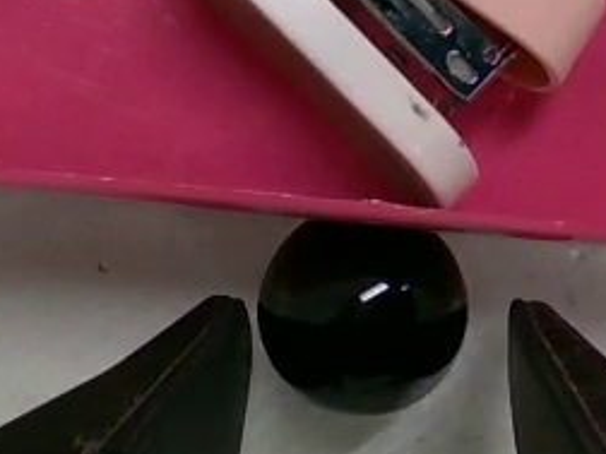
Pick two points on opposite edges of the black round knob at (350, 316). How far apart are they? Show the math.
Physical size ≈ 3.0 cm
Endpoints: (259, 308), (465, 328)
Size in pixels = √((465 - 259)² + (328 - 308)²) = 207 px
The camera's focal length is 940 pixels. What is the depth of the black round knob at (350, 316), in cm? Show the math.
Depth = focal length × physical size / size in pixels = 940 × 3.0 / 207 = 13.6 cm
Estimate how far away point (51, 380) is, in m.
0.150
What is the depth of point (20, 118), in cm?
14.7
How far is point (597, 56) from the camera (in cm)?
16.7
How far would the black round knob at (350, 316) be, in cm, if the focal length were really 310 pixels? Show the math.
Depth = focal length × physical size / size in pixels = 310 × 3.0 / 207 = 4.5 cm
